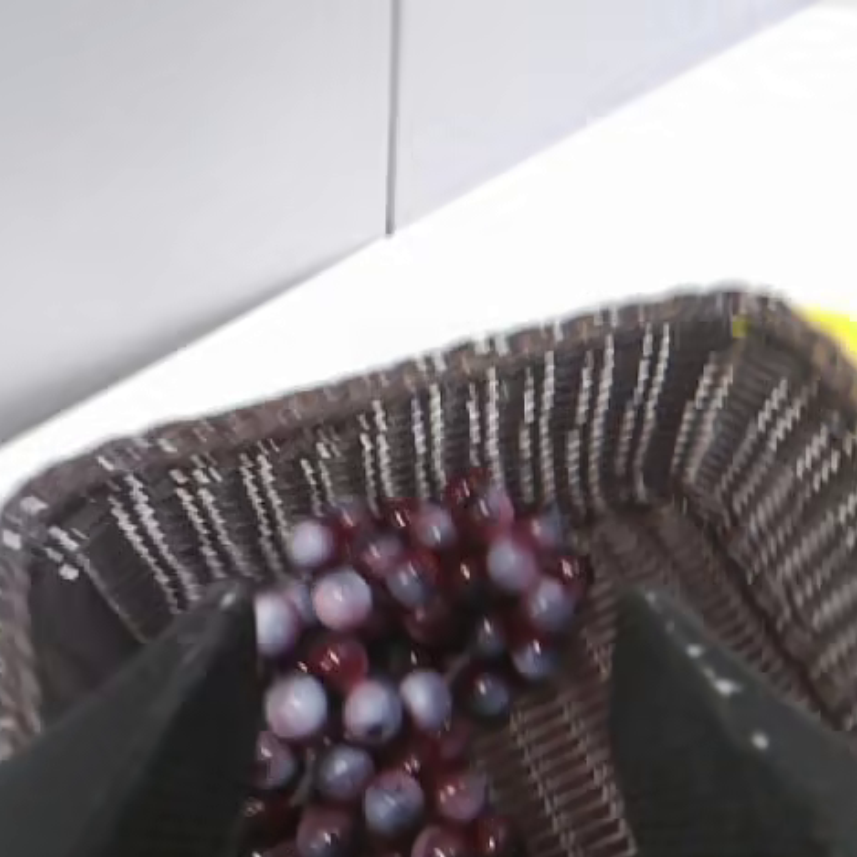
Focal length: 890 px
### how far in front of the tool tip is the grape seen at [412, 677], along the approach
18.3 centimetres

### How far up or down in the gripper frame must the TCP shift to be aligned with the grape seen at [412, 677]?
down: 14.0 centimetres

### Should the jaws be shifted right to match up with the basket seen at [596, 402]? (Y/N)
Y

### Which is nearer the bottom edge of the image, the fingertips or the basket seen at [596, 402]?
the fingertips

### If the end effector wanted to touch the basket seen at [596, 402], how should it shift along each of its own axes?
right: 6.9 centimetres, down: 5.1 centimetres, forward: 24.1 centimetres

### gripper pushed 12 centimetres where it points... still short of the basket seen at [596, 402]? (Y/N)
Y

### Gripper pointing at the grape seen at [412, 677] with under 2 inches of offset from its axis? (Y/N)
N

